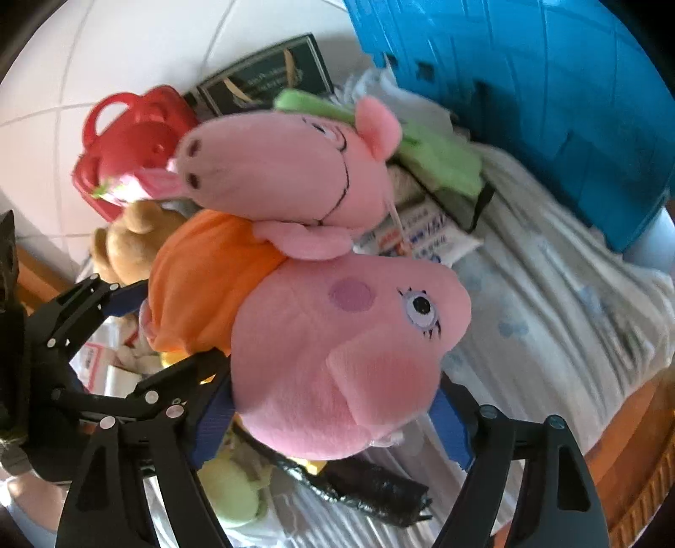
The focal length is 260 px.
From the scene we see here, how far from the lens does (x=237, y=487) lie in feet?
0.442

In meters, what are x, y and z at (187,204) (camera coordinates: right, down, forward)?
(-0.172, -0.097, 0.263)

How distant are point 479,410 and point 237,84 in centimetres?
62.5

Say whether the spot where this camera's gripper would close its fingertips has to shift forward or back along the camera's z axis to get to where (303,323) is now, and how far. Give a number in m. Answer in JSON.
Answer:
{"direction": "back", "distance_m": 0.036}

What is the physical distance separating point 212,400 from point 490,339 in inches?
7.03

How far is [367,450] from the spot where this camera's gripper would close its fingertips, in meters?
0.085

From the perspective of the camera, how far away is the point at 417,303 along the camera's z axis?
0.097 meters

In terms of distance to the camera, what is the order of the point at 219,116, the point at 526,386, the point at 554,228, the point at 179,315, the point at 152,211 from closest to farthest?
the point at 179,315 → the point at 526,386 → the point at 554,228 → the point at 152,211 → the point at 219,116

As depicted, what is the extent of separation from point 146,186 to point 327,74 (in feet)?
1.632

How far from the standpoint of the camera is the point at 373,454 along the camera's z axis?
6.01 inches

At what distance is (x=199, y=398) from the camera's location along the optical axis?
0.074 metres

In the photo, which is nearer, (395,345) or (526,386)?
(395,345)

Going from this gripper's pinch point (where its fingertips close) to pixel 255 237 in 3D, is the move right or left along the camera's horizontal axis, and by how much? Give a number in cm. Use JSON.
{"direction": "left", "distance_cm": 3.6}

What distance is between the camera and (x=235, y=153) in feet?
0.282

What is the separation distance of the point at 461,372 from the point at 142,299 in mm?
227

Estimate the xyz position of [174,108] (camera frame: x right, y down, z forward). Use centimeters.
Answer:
(-30.5, -34.2, 34.3)

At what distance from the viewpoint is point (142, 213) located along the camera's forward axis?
18.7 centimetres

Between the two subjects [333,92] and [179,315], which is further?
[333,92]

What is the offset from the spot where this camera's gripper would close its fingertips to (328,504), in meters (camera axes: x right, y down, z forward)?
(-0.005, 0.123, 0.012)

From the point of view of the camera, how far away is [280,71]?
15.89 inches

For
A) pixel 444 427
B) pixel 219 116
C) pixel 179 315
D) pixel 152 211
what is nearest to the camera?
pixel 444 427

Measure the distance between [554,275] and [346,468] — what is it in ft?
0.700

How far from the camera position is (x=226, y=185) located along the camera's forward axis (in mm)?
91

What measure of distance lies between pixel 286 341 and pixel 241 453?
0.480ft

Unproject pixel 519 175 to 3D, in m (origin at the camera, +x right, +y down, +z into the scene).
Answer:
(0.179, -0.107, 0.187)

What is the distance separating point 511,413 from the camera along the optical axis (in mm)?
132

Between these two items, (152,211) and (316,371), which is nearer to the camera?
(316,371)
